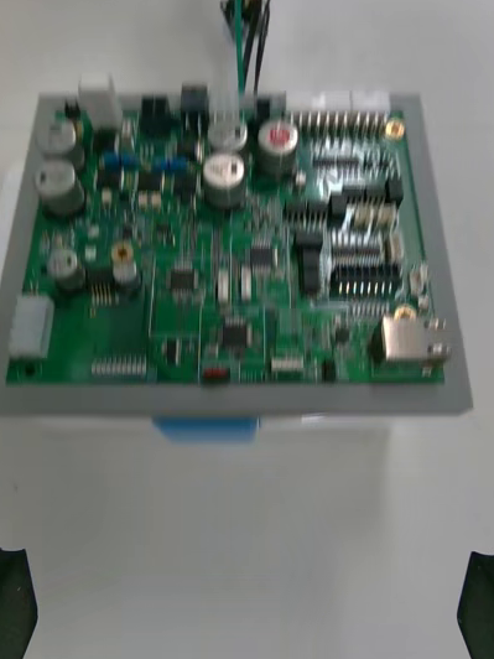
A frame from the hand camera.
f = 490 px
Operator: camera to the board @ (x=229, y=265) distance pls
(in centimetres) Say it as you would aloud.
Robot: twenty-one centimetres
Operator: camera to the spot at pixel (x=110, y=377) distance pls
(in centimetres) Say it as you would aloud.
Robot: nineteen centimetres
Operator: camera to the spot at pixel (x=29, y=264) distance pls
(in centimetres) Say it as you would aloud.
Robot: twenty-one centimetres
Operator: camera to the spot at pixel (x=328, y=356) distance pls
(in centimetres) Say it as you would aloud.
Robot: nineteen centimetres
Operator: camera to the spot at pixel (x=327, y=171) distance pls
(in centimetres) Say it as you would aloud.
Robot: twenty-two centimetres
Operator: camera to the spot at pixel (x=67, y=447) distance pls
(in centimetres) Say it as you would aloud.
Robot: thirty-two centimetres
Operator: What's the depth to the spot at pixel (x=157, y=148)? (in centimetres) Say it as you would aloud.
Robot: twenty-three centimetres
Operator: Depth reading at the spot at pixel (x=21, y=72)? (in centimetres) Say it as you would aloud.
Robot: forty-five centimetres
